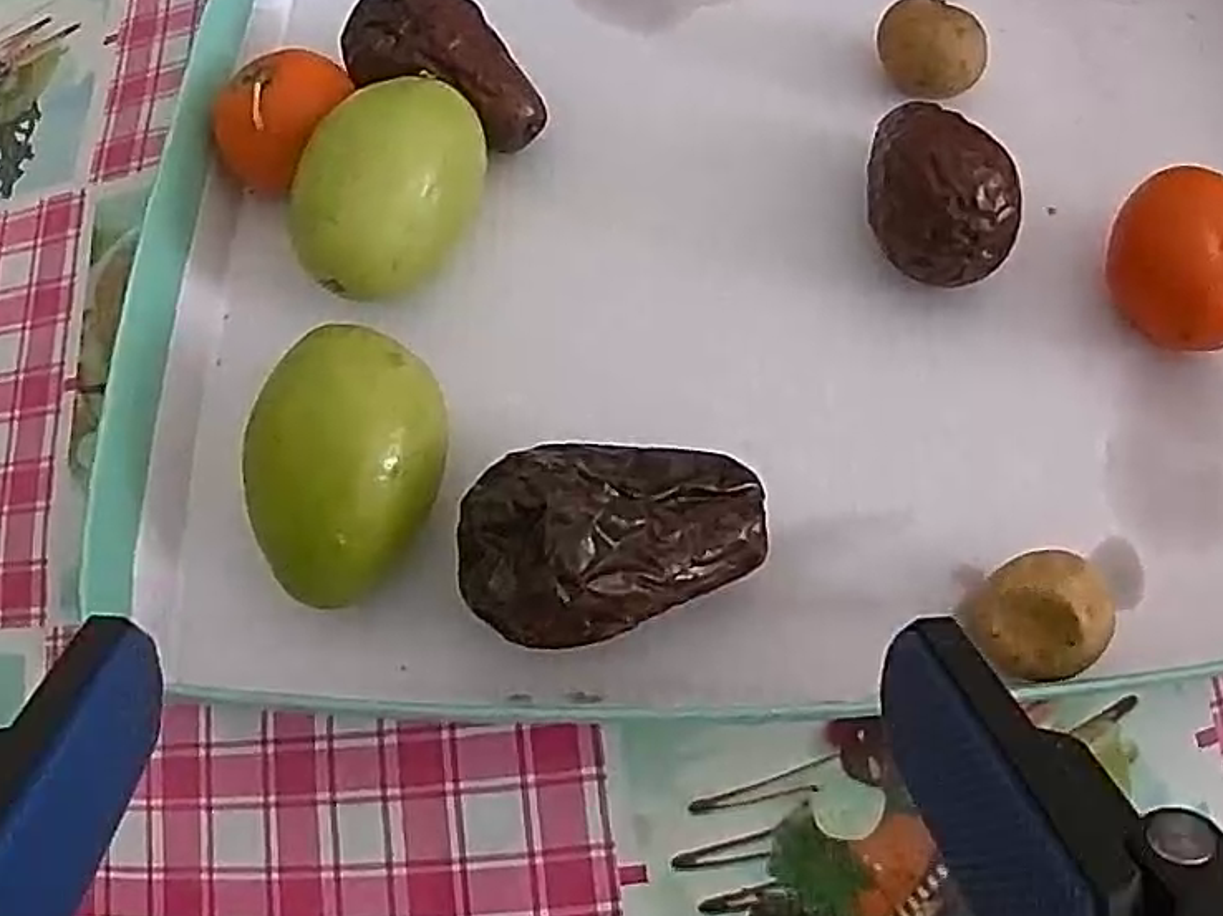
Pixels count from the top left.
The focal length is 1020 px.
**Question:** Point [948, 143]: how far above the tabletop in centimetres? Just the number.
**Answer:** 3.3

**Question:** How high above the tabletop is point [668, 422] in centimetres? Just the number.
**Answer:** 0.0

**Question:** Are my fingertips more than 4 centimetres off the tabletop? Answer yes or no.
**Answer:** yes

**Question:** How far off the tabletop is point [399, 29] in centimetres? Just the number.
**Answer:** 3.0

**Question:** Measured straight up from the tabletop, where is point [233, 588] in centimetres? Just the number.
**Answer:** 0.0

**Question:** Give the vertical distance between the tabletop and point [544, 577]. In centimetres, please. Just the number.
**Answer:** 3.1

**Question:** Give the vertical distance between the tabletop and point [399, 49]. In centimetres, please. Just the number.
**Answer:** 2.8

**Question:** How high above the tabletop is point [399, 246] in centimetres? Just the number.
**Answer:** 2.6

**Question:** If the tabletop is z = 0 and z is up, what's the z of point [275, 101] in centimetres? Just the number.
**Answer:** 3.2

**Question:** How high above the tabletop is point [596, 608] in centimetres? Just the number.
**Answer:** 2.6

